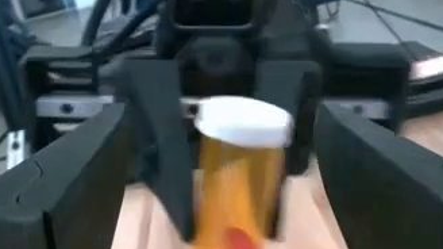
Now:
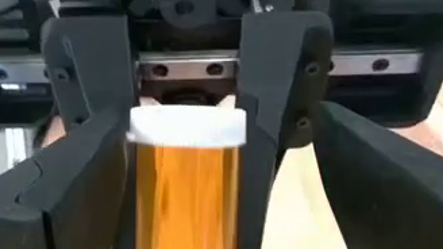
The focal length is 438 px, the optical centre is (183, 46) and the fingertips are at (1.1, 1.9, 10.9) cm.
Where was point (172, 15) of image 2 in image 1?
[205, 64]
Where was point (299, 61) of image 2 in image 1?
[299, 98]
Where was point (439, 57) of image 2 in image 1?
[397, 111]
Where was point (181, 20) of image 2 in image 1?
[211, 70]
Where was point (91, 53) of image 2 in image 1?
[151, 85]
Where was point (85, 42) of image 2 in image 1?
[148, 77]
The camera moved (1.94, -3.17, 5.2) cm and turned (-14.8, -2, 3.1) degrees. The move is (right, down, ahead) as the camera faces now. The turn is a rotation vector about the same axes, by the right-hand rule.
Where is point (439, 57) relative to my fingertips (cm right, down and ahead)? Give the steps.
Same point in image 1: (397, 111)
Lens distortion: small
With the camera's turn undone = (397, 111) rotated by (14.8, 2, -3.1) degrees = (416, -15)
Parallax in y = -15 - 57 = -72 px
Pixels from centre = -15 - 46 = -61 px
Depth = (focal length · move down - pixels from centre · move ahead) / parallax = (438 · (-3.17) - (-61) · 5.2) / (-72) = (-1388.46 - (-317.2)) / (-72) = -1071.26 / (-72) = 14.9 cm
Right of the camera = (x - centre x) · depth / focal length = (439 - 183) · 14.9 / 438 = 8.7 cm
Down from the camera = (y - centre y) · depth / focal length = (57 - 46) · 14.9 / 438 = 0.4 cm
From the fingertips = (right, down, depth) - fingertips = (8.7, 0.4, 14.9) - (1.1, 1.9, 10.9) = (7.6, -1.5, 4.0) cm
Between the fingers? no
